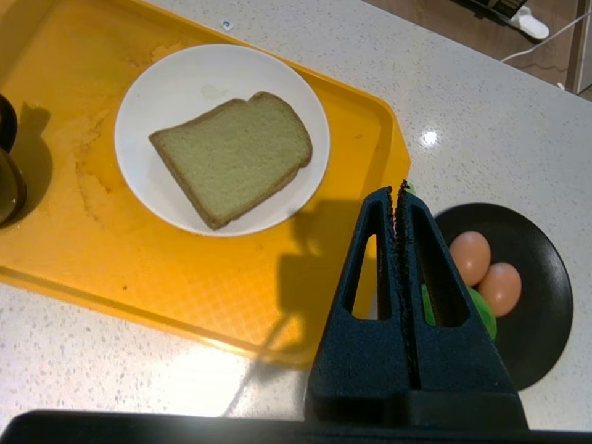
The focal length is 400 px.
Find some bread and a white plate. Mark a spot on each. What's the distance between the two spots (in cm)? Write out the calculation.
Bread: pixel (236, 153), depth ≈ 38.2 cm
White plate: pixel (208, 74), depth ≈ 39.9 cm
Offset in the image plane ≈ 8.9 cm
Depth offset = 39.9 - 38.2 = 1.7 cm
Straight-line distance = √(offset in the image plane² + depth offset²) = √(8.9² + 1.7²) = 9.1 cm
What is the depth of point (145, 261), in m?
0.36
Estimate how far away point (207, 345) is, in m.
0.35
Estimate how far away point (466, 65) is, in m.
0.50
